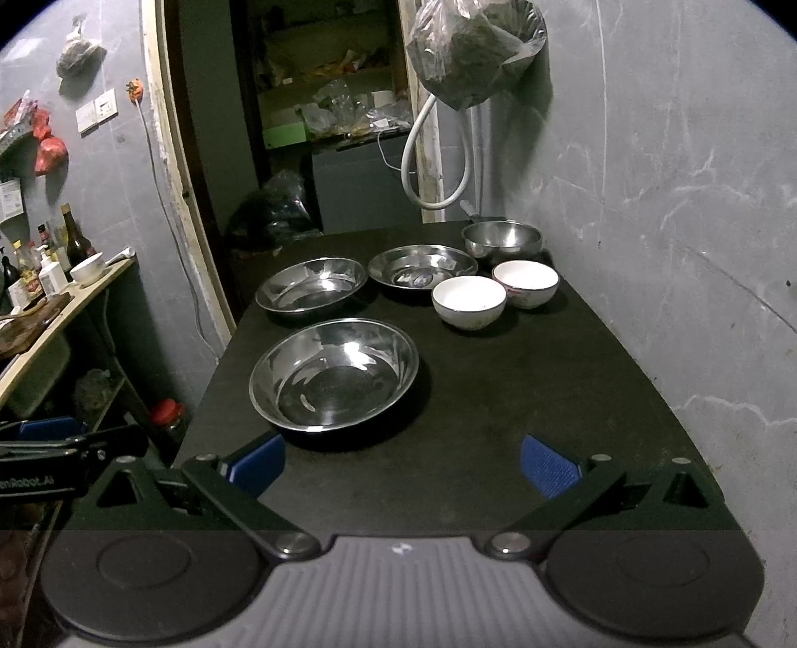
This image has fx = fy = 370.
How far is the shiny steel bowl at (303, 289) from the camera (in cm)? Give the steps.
Physical size ≈ 15.7 cm
Edges: (261, 306), (361, 265)
Apparent size = √((361 - 261)² + (306 - 265)²) = 108 px
Distance from the camera = focal length · physical size / apparent size = 370 · 15.7 / 108 = 53.8 cm
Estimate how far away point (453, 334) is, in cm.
42.3
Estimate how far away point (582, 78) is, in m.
0.326
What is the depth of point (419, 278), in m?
0.542
